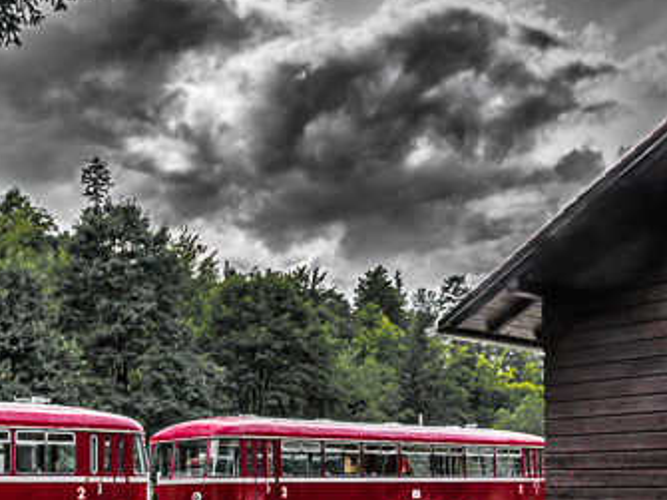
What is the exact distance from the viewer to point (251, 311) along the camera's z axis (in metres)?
39.3

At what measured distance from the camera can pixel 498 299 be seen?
11386 mm

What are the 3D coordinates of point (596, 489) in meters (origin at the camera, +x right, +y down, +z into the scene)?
(2.88, 2.73, 10.76)

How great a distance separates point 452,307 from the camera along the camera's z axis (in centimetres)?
1138

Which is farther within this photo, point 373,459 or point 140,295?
point 140,295

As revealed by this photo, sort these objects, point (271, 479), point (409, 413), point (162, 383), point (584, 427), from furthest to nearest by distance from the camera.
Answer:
1. point (409, 413)
2. point (162, 383)
3. point (271, 479)
4. point (584, 427)

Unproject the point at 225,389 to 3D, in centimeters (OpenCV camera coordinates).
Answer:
(-464, 593, 3782)

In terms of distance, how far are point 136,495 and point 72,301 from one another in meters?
17.5

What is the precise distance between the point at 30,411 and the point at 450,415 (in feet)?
126

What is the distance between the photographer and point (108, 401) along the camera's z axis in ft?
100

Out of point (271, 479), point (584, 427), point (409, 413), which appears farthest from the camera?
point (409, 413)

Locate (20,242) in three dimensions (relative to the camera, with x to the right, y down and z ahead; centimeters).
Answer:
(-1704, -47, 4715)

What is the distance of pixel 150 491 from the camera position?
16758mm

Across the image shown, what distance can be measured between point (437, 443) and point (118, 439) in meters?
9.42

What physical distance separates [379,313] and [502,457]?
45.2 meters

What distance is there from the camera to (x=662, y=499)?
10.2 m

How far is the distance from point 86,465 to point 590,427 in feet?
29.2

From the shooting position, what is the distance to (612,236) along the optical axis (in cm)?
1085

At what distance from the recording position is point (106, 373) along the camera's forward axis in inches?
1252

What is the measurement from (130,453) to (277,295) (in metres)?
23.4

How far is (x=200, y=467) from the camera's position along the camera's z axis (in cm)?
1854

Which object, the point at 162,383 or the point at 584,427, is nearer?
the point at 584,427
